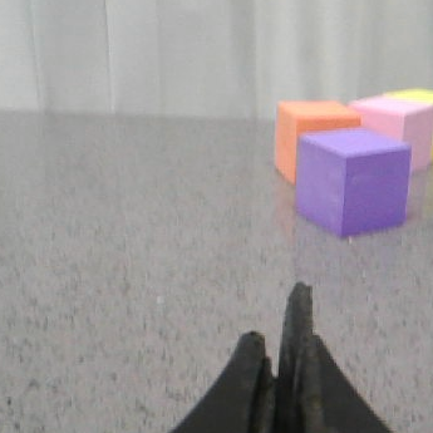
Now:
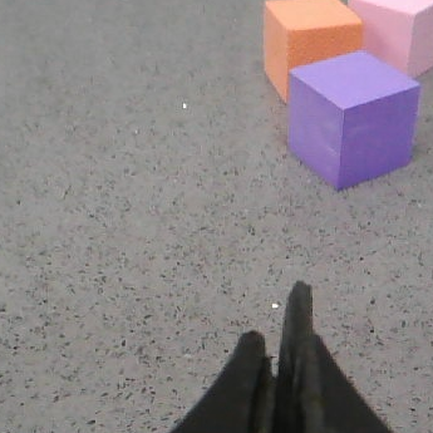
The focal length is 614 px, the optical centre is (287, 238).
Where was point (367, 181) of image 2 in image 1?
[367, 233]
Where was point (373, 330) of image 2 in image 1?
[376, 326]
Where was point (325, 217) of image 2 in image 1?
[330, 254]
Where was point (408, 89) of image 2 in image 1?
[401, 150]
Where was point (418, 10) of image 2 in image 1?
[407, 111]
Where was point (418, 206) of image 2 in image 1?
[414, 249]
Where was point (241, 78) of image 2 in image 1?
[254, 170]
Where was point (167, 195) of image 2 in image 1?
[187, 236]
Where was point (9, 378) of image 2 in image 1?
[37, 347]
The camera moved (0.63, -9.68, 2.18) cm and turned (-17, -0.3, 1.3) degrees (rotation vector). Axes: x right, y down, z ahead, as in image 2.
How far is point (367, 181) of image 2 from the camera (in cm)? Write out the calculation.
Match in image 1: (367, 233)
Lens distortion: small
Without the rotation = (367, 233) rotated by (17, 0.3, -1.3) degrees = (372, 43)
Shift in y = 43 - 181 = -138 px
Pixels from centre = 43 - 238 = -195 px
Depth = (focal length × move down - pixels from centre × move ahead) / shift = (614 × (-9.68) - (-195) × 2.18) / (-138) = (-5943.52 - (-425.1)) / (-138) = -5518.42 / (-138) = 40.0 cm
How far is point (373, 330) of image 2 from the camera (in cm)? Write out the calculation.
Match in image 1: (376, 326)
Lens distortion: small
Without the rotation = (376, 326) rotated by (17, 0.3, -1.3) degrees = (379, 140)
Shift in y = 140 - 330 = -190 px
Pixels from centre = 140 - 238 = -98 px
Depth = (focal length × move down - pixels from centre × move ahead) / shift = (614 × (-9.68) - (-98) × 2.18) / (-190) = (-5943.52 - (-213.64)) / (-190) = -5729.88 / (-190) = 30.2 cm
